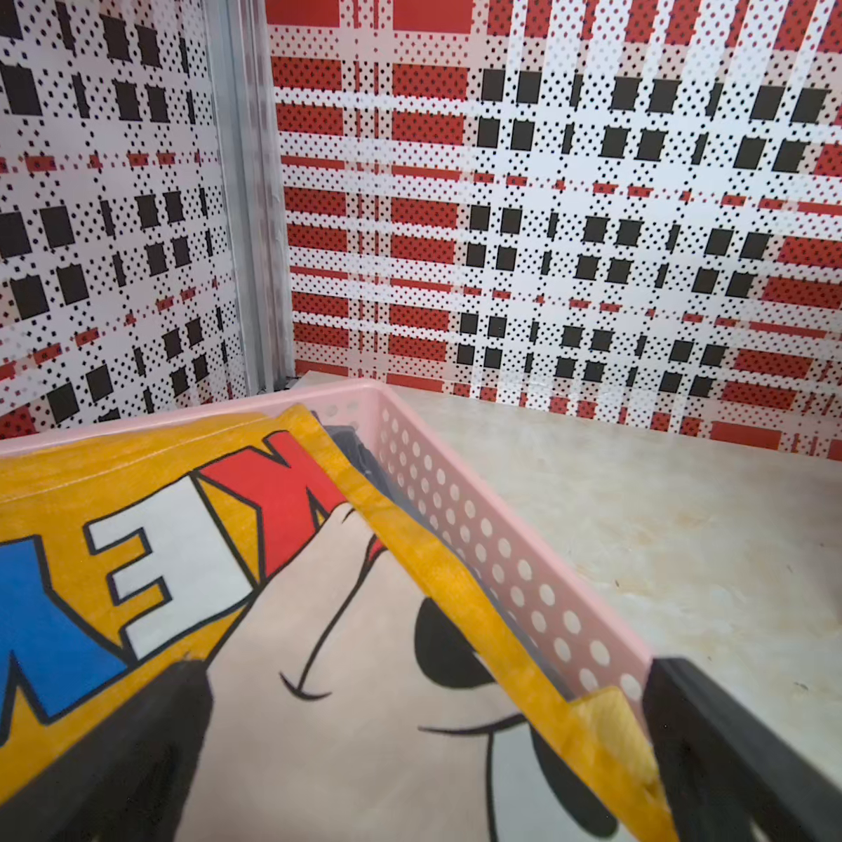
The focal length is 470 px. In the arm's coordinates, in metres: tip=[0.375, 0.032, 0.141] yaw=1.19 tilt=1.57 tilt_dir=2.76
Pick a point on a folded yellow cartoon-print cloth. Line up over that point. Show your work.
Folded yellow cartoon-print cloth: pixel (50, 509)
Where the gripper would land: (411, 828)
Error right in the picture ≈ -0.152 m
Error up in the picture ≈ 0.095 m
Picture right, in the arm's axes = (cos(yaw), sin(yaw)) = (cos(1.19), sin(1.19)) = (0.372, 0.928)
Picture up, in the arm's axes = (-sin(yaw), cos(yaw)) = (-0.928, 0.372)
Move = error right * picture right + error up * picture up = -0.152 * (0.372, 0.928) + 0.095 * (-0.928, 0.372) = (-0.145, -0.106) m
Goal = tip + move = (0.375, 0.032) + (-0.145, -0.106) = (0.230, -0.074) m
Length of the move = sqrt((-0.145)^2 + (-0.106)^2) = 0.180 m
Already lined up (within 0.02 m)? 0.180 >= 0.02, so no
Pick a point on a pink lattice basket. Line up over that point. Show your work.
Pink lattice basket: pixel (473, 509)
Where the gripper would land: (411, 828)
Error right in the picture ≈ 0.030 m
Error up in the picture ≈ 0.136 m
Picture right, in the arm's axes = (cos(yaw), sin(yaw)) = (cos(1.19), sin(1.19)) = (0.372, 0.928)
Picture up, in the arm's axes = (-sin(yaw), cos(yaw)) = (-0.928, 0.372)
Move = error right * picture right + error up * picture up = 0.030 * (0.372, 0.928) + 0.136 * (-0.928, 0.372) = (-0.115, 0.078) m
Goal = tip + move = (0.375, 0.032) + (-0.115, 0.078) = (0.260, 0.110) m
Length of the move = sqrt((-0.115)^2 + 0.078^2) = 0.139 m
Already lined up (within 0.02 m)? 0.139 >= 0.02, so no
